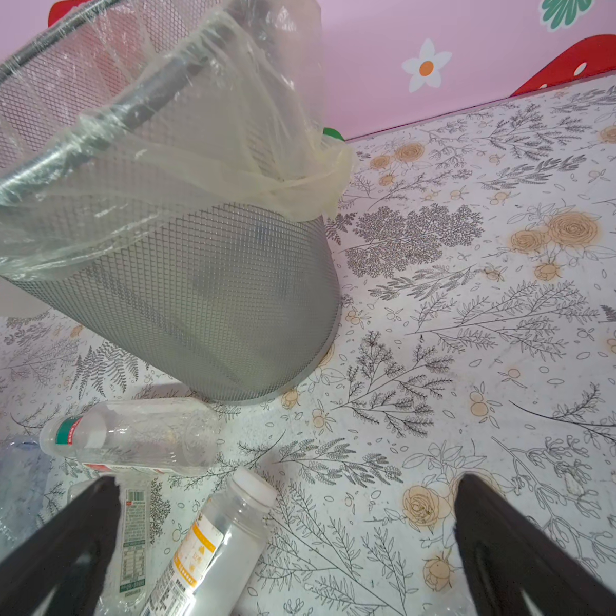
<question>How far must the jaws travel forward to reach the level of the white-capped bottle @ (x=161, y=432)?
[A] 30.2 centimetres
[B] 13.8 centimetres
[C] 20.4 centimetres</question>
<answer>[C]</answer>
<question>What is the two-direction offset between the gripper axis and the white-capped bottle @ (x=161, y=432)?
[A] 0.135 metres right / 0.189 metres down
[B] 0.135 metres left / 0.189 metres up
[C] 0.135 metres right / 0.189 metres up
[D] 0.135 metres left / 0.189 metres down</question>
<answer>[D]</answer>
